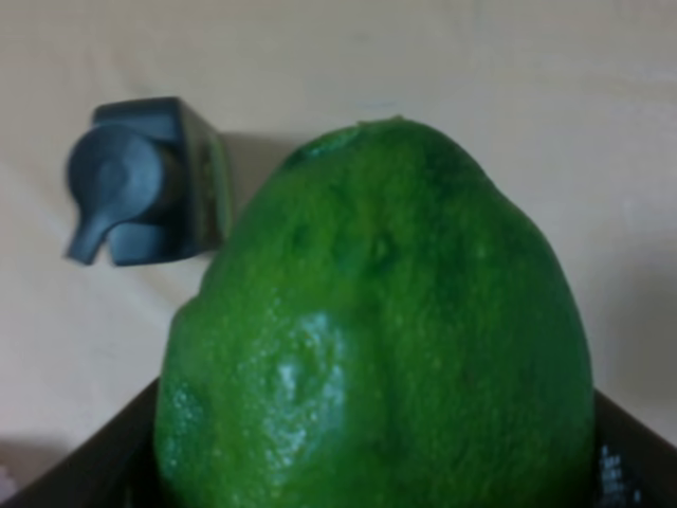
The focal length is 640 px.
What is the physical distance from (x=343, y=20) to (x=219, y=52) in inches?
2.63

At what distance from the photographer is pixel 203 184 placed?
0.256 metres

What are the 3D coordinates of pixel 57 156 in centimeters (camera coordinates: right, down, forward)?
(-14.6, -5.3, 33.7)

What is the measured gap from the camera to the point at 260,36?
1.099ft

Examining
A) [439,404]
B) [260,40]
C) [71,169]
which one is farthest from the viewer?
[260,40]

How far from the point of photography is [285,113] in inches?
13.26

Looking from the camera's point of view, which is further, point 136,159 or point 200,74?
point 200,74

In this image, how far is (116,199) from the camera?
202mm

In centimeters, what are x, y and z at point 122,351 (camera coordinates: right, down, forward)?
(-11.4, 5.0, 34.2)

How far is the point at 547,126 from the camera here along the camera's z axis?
0.338 meters

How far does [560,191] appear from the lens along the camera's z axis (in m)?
0.339

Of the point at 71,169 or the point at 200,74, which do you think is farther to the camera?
the point at 200,74

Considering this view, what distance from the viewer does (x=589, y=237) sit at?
1.116 ft

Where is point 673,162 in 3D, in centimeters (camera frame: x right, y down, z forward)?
(17.7, -5.0, 33.9)

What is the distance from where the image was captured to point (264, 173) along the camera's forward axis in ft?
1.109

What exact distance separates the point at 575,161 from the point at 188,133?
0.677ft

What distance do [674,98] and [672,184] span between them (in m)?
0.045

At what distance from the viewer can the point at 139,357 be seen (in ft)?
1.121

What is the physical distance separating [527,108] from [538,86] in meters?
0.013

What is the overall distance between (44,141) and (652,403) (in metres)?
0.350

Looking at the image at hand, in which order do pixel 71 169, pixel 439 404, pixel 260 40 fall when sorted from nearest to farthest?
pixel 439 404 → pixel 71 169 → pixel 260 40
